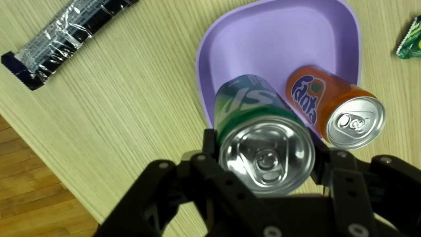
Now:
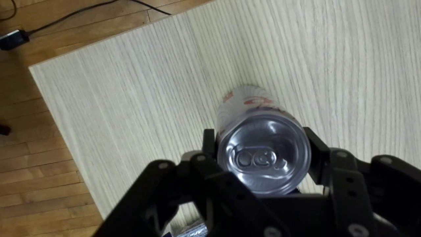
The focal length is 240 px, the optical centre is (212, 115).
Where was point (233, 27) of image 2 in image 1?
out of view
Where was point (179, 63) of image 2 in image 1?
out of view
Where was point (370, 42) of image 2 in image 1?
out of view
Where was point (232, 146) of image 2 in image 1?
moved
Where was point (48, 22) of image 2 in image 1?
out of view
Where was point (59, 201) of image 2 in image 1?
[12, 143]
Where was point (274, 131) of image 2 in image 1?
moved
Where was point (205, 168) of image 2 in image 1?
on the gripper
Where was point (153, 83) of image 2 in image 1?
out of view
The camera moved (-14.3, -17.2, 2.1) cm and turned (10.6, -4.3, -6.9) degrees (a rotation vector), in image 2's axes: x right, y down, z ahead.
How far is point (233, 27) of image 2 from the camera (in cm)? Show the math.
Match in image 1: out of view, so can't triangulate
Depth ≈ 21.9 cm
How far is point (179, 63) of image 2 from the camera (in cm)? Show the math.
Match in image 1: out of view, so can't triangulate
Depth ≈ 23.0 cm
